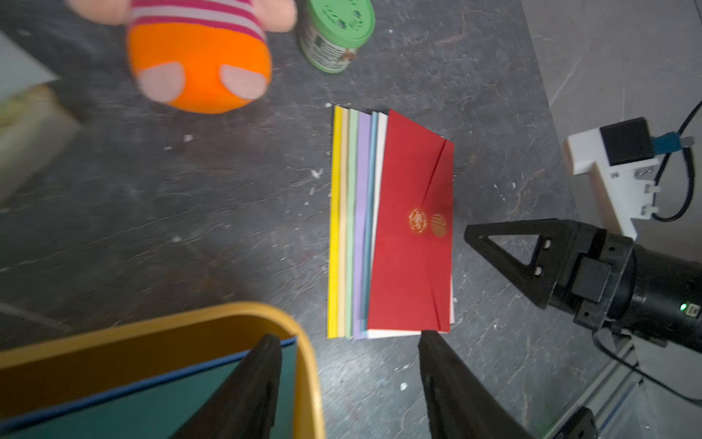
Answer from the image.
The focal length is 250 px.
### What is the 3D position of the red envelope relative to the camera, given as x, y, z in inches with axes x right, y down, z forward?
2.6, 3.8, 10.6

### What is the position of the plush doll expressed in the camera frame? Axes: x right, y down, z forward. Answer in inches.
-3.9, -4.0, 6.2

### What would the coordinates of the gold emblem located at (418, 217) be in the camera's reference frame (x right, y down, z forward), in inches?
3.2, 0.3, 11.6

